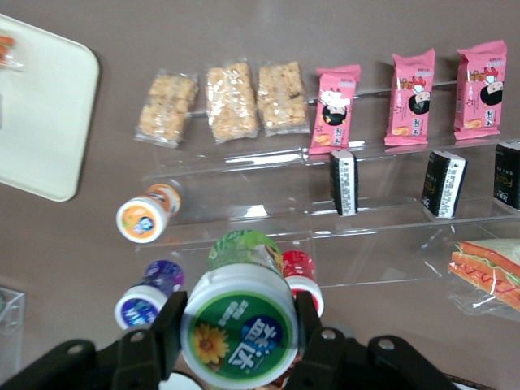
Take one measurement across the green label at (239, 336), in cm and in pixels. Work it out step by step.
True size ≈ 4.5 cm
Edge pixels: (189, 336), (292, 336)
Apparent size = 292 − 189 = 103 px
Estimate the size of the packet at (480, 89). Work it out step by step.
True size ≈ 12.1 cm
Edge pixels: (478, 137), (482, 44)
Apparent size = √((482 − 478)² + (137 − 44)²) = 93 px
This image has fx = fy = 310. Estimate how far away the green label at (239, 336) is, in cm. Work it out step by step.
Depth = focal length × true size ÷ apparent size = 310 × 4.5 ÷ 103 = 13.5 cm
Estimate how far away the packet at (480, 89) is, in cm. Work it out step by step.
Depth = focal length × true size ÷ apparent size = 310 × 12.1 ÷ 93 = 40.3 cm
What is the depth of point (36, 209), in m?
0.563
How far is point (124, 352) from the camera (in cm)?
9.7
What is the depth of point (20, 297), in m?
0.614
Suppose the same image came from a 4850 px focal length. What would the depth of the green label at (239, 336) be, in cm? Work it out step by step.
Depth = focal length × true size ÷ apparent size = 4850 × 4.5 ÷ 103 = 211.9 cm
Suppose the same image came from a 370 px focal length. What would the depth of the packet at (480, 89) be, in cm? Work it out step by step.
Depth = focal length × true size ÷ apparent size = 370 × 12.1 ÷ 93 = 48.1 cm
